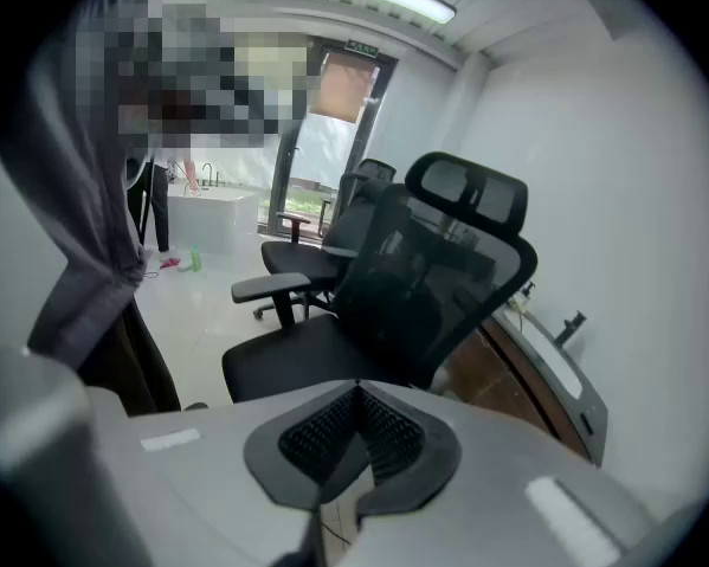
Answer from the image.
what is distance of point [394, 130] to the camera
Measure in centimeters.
approximately 158.1 centimeters
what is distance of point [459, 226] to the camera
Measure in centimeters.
approximately 46.8 centimeters
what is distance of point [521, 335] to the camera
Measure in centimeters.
approximately 44.5 centimeters
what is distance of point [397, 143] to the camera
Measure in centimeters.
approximately 163.9 centimeters
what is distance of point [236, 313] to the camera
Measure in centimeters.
approximately 111.4 centimeters
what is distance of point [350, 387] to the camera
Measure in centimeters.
approximately 9.6 centimeters
